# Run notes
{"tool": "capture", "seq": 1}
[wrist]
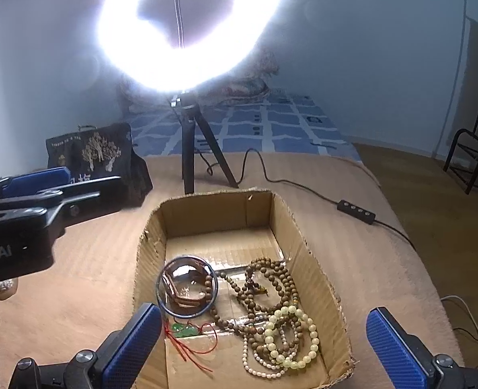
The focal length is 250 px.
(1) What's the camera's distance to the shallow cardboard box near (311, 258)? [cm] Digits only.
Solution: 24.0
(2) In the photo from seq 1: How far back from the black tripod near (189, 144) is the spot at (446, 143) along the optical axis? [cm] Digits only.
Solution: 108.8
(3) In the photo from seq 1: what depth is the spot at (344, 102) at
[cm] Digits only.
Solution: 149.4
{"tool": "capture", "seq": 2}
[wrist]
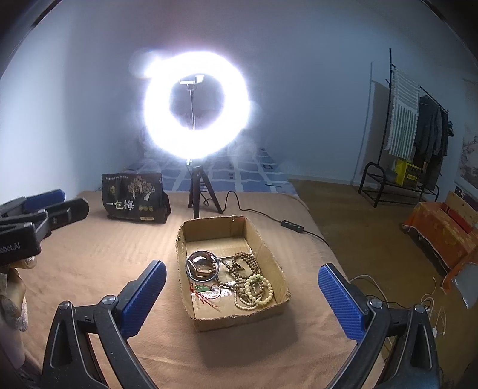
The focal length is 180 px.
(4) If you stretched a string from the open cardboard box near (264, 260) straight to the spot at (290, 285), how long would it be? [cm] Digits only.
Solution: 7.9
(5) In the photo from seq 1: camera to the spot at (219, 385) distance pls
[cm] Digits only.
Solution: 17.6
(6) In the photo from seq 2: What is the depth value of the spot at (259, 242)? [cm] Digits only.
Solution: 40.4
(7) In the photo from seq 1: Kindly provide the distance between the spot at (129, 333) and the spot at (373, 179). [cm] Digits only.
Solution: 58.6
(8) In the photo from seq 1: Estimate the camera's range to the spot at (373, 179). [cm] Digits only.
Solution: 52.8
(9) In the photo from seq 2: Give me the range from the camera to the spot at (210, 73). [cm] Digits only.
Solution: 34.7
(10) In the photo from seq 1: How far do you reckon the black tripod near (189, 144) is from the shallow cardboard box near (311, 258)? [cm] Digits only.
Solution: 26.5
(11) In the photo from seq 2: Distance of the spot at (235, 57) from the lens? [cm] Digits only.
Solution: 122.0
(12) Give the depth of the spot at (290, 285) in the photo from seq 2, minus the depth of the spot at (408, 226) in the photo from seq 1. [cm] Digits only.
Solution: -51.9
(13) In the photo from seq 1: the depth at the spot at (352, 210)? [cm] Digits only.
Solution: 39.2
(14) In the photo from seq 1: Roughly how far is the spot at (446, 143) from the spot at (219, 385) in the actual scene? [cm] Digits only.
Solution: 224.3
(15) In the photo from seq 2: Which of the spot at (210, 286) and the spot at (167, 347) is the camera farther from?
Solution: spot at (210, 286)
